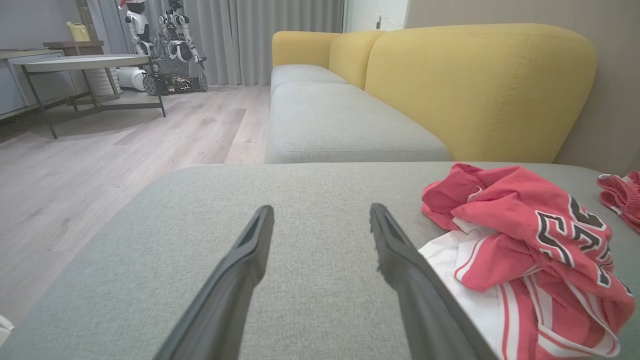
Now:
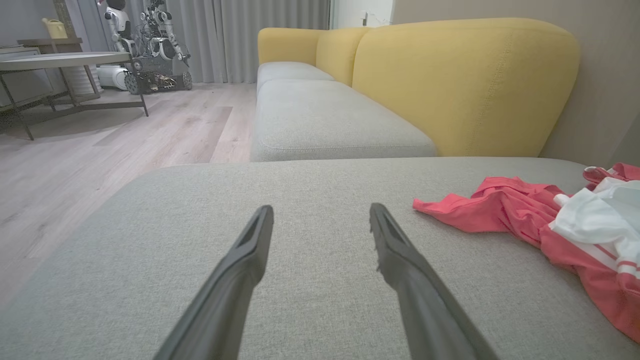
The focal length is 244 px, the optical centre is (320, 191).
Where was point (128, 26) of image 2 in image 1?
[147, 29]
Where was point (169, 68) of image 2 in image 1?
[185, 70]
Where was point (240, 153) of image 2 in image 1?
[254, 154]
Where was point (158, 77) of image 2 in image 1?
[175, 79]
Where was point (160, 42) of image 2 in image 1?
[177, 45]
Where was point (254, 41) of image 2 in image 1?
[269, 44]
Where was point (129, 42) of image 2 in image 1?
[147, 44]
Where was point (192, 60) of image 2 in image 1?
[207, 63]
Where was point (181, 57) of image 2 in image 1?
[197, 59]
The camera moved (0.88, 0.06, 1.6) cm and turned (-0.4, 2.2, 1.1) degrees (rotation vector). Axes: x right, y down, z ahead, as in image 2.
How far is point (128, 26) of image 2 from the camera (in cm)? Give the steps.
Match in image 1: (147, 29)
Lens distortion: too large to triangulate
Depth by eye ≈ 271.6 cm
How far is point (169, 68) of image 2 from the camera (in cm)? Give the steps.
Match in image 1: (185, 70)
Lens distortion: small
Without the rotation = (185, 70) rotated by (0.4, -2.2, -1.1) degrees = (170, 68)
Shift in x = 170 − 169 = 1 px, too small to triangulate
Depth by eye ≈ 283.1 cm
